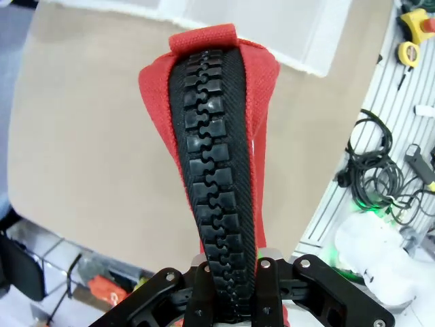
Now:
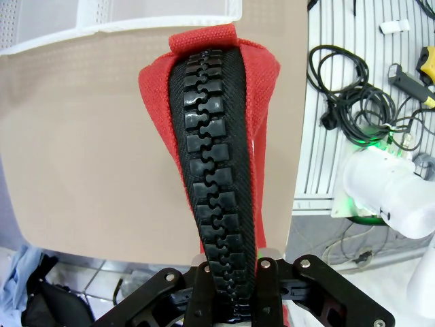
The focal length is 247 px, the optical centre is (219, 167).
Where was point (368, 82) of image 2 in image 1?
[388, 154]
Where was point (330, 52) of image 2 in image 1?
[366, 117]
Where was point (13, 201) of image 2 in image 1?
[10, 161]
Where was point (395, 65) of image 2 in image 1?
[416, 146]
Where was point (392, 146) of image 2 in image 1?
[388, 217]
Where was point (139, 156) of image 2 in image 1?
[169, 164]
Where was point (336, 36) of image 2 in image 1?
[376, 104]
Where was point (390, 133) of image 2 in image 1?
[391, 205]
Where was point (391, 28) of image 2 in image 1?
[423, 112]
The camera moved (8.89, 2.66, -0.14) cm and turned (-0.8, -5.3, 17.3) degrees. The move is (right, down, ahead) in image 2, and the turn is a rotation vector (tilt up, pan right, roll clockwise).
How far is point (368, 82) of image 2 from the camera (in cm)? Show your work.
Match in image 1: (388, 154)
Lens distortion: too large to triangulate
Estimated depth ~ 48.0 cm
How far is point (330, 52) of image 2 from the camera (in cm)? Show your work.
Match in image 1: (366, 117)
Lens distortion: too large to triangulate
Estimated depth ~ 46.1 cm
